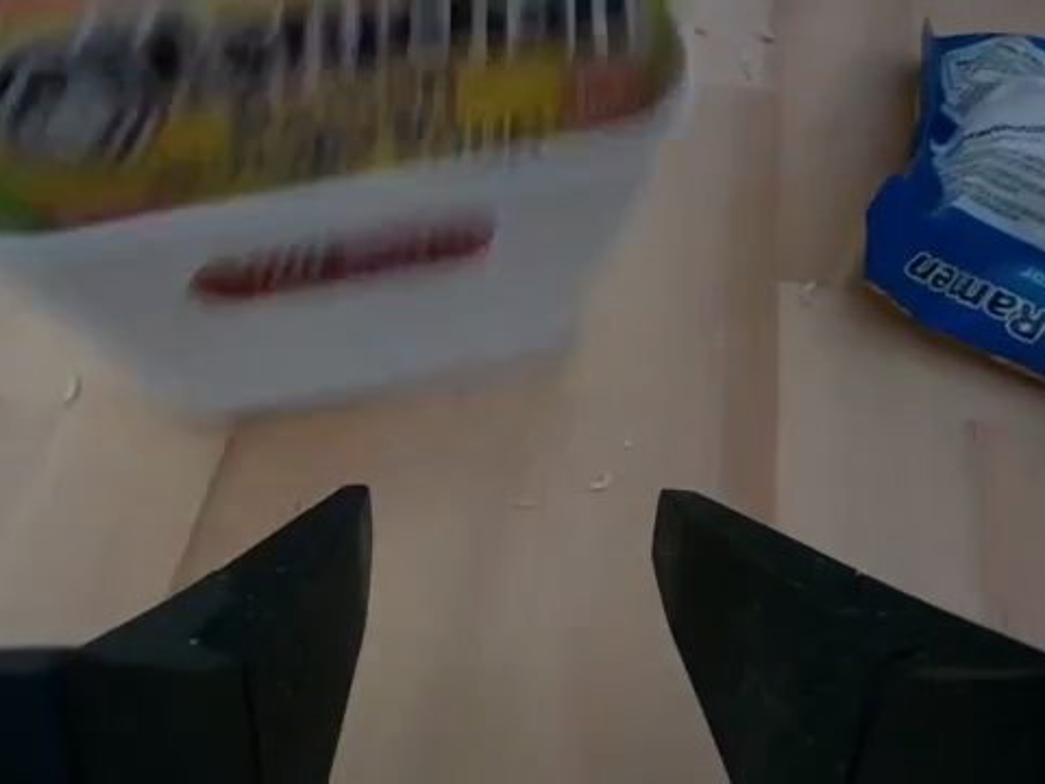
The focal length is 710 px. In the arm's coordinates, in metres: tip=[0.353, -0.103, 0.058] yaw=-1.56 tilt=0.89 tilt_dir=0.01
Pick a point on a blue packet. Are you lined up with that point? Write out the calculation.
Blue packet: at (1030, 207)
Going straight down, the gripper lands at: (500, 619)
Offset right in the image ~ 0.128 m
Offset up in the image ~ 0.086 m
Image right, in the arm's axes = (cos(yaw), sin(yaw)) = (cos(-1.56), sin(-1.56)) = (0.011, -1.000)
Image up, in the arm's axes = (-sin(yaw), cos(yaw)) = (1.000, 0.011)
Move = offset right * image right + offset up * image up = 0.128 * (0.011, -1.000) + 0.086 * (1.000, 0.011) = (0.087, -0.127) m
New position = tip + move = (0.353, -0.103) + (0.087, -0.127) = (0.440, -0.230) m
Distance to move = sqrt(0.087**2 + (-0.127)**2) = 0.154 m
Lined up (within 0.02 m)? 0.154 >= 0.02, so no
